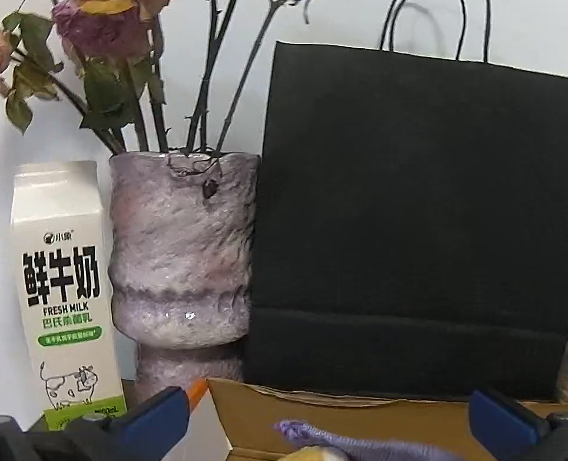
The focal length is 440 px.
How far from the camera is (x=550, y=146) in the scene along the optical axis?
273 mm

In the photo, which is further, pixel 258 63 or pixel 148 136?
pixel 258 63

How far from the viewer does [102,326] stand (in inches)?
12.27

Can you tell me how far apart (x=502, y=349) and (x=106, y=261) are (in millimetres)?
317

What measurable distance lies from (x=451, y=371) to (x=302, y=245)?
151 mm

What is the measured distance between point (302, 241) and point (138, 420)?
8.86 inches

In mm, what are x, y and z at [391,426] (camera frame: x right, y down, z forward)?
(80, 148, 303)

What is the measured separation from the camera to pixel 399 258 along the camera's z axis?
0.308 m

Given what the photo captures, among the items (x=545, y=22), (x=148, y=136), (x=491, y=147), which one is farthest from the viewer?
(x=545, y=22)

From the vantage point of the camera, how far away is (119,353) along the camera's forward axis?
0.369m

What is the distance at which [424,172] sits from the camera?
0.980ft

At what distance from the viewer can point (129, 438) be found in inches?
3.81

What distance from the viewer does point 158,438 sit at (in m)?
0.111

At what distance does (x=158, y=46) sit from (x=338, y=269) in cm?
20.1

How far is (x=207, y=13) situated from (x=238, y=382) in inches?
13.95

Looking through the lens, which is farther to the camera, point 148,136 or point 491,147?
point 148,136

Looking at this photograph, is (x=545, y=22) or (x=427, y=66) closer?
(x=427, y=66)

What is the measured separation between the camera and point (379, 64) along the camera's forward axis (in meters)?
0.297

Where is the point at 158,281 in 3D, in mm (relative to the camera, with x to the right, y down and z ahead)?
(-93, 36, 312)

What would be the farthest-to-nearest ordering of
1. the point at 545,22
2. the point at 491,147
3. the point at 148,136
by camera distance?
the point at 545,22 → the point at 148,136 → the point at 491,147

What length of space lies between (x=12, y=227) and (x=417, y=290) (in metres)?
0.298

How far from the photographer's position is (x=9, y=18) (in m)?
0.277

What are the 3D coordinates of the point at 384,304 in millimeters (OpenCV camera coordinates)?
(73, 54, 314)
